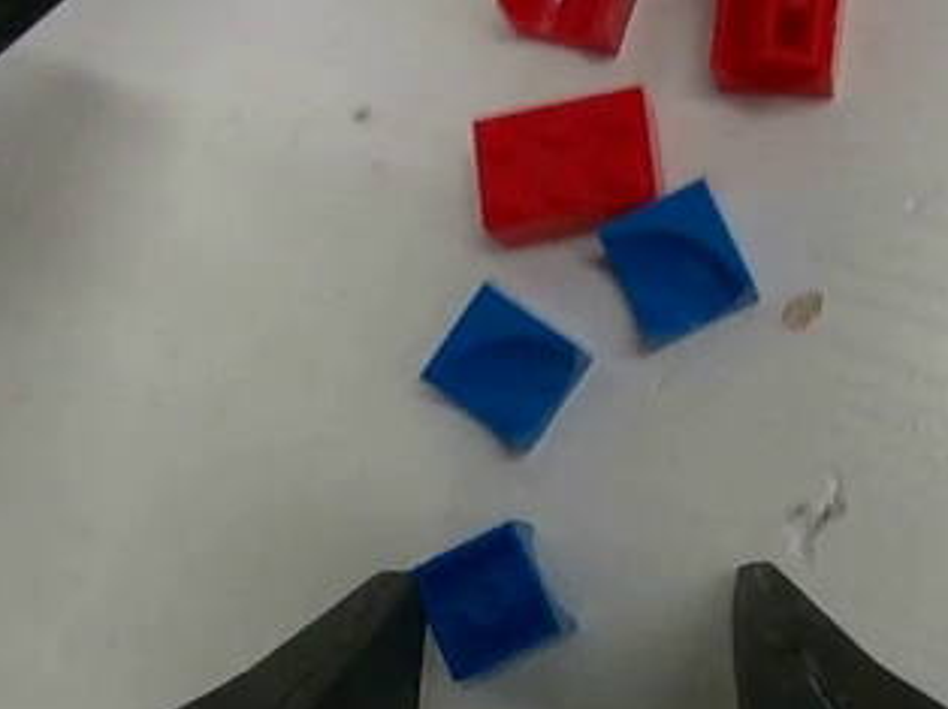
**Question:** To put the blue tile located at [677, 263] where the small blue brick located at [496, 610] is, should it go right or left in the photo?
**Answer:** left

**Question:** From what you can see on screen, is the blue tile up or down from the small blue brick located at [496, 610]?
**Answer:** up

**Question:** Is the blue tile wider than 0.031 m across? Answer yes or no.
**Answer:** No.

